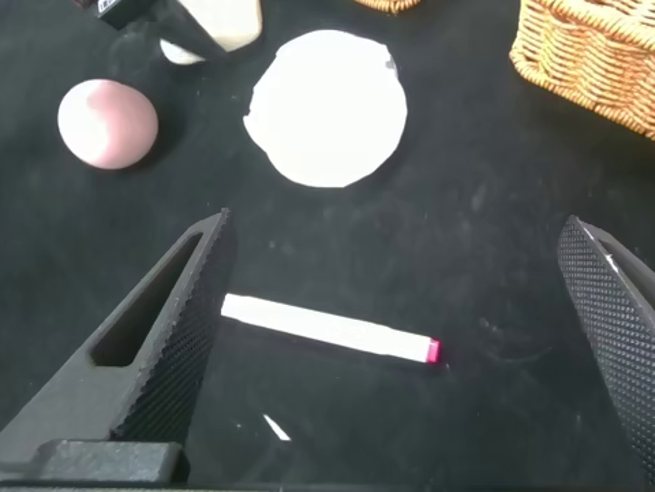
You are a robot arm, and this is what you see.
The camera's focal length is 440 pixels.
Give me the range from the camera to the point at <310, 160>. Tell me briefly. Close to 11.8 in.
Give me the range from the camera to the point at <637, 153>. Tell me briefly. Close to 9.5 in.
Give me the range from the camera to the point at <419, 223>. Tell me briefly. Close to 10.7 in.
